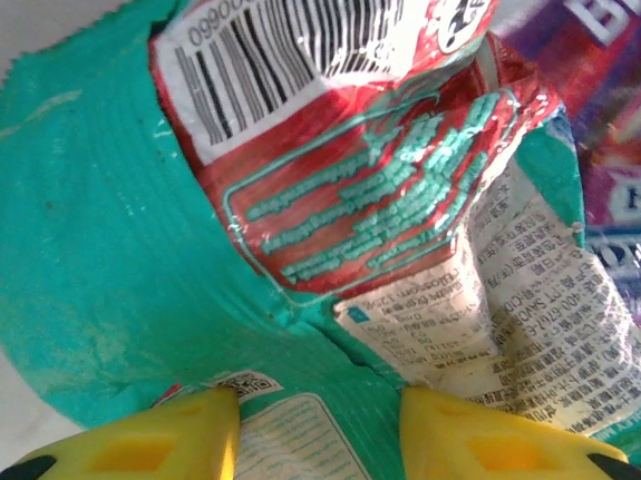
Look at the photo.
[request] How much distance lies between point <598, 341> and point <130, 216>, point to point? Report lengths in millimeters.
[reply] 82
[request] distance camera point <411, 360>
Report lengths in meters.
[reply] 0.080
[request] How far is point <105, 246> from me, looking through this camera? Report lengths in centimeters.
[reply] 6.8
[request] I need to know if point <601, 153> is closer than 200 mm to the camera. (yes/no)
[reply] Yes.
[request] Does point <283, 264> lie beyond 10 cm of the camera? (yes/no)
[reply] No.
